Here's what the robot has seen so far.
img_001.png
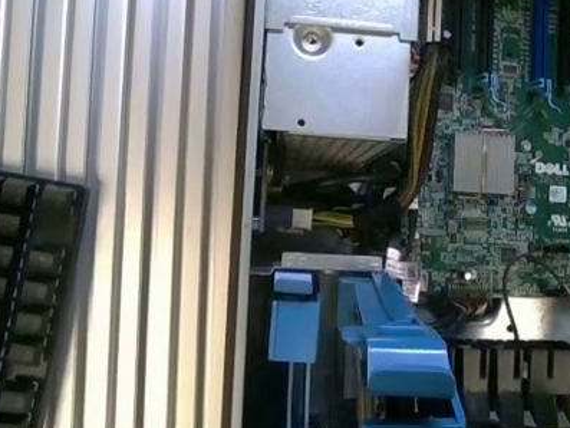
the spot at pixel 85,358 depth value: 39.8 cm
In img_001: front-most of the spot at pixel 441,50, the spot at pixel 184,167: The spot at pixel 441,50
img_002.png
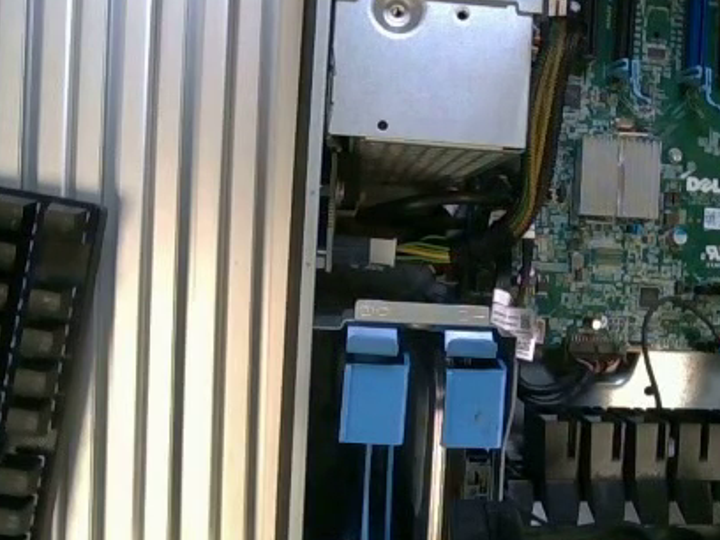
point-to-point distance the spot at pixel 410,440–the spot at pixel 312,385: 4.5 cm
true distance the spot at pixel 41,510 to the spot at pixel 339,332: 22.4 cm
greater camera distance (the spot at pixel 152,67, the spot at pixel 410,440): The spot at pixel 152,67
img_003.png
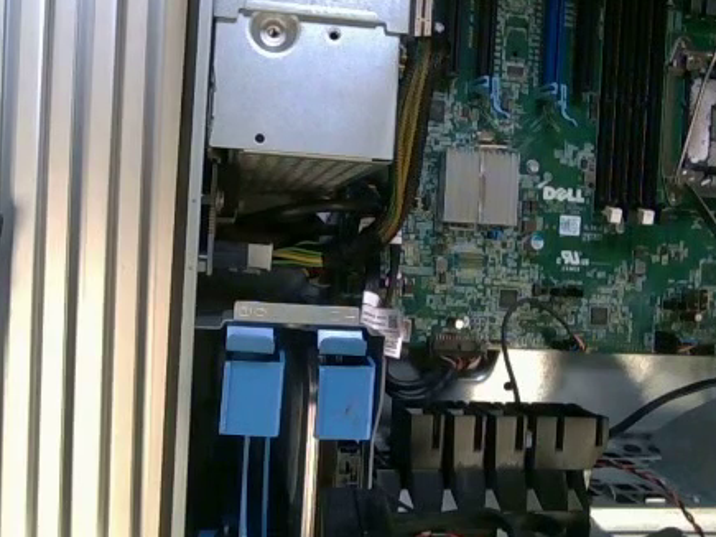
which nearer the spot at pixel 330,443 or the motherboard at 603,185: The spot at pixel 330,443
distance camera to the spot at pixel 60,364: 35.5 cm
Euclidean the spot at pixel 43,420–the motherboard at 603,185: 35.0 cm
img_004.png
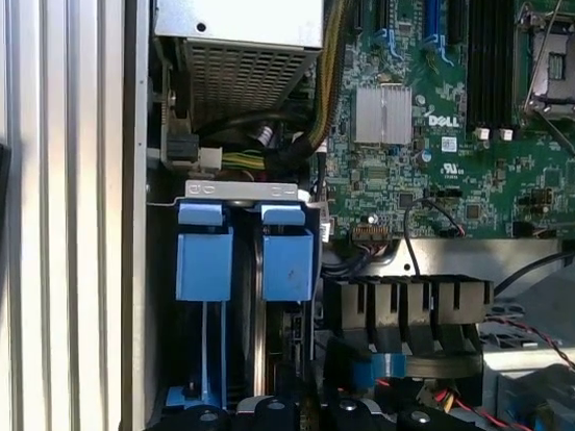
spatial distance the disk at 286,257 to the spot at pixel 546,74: 30.3 cm
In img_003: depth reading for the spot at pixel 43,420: 35.4 cm
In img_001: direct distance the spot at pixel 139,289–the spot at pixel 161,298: 1.6 cm
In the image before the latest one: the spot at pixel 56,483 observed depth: 35.7 cm
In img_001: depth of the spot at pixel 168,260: 39.7 cm
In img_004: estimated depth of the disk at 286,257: 16.3 cm
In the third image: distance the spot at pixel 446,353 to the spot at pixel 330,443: 15.2 cm
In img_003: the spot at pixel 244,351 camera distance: 22.4 cm
